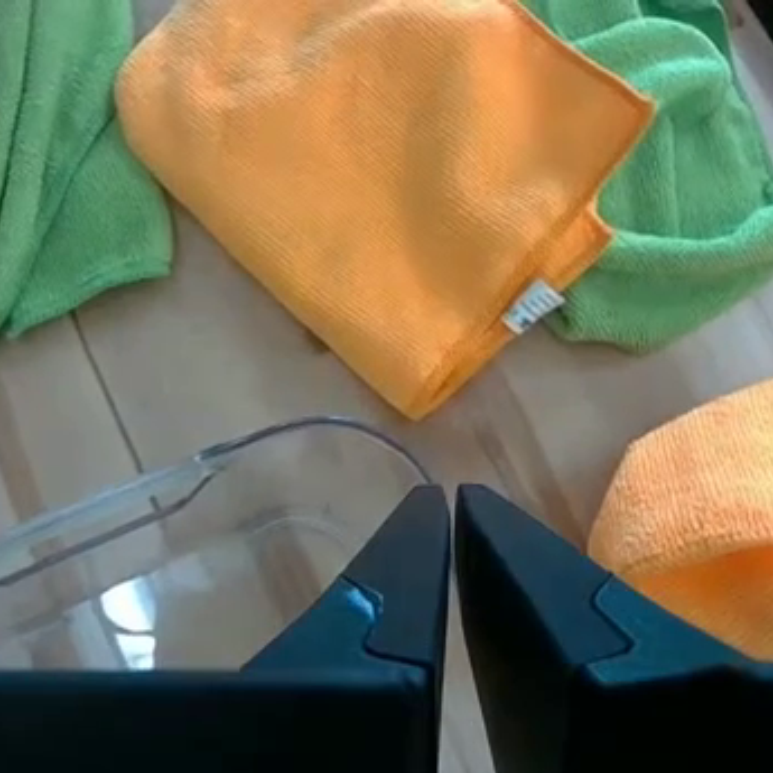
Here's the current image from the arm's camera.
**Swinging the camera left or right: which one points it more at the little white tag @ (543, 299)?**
right

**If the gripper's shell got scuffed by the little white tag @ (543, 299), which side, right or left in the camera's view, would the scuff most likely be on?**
right

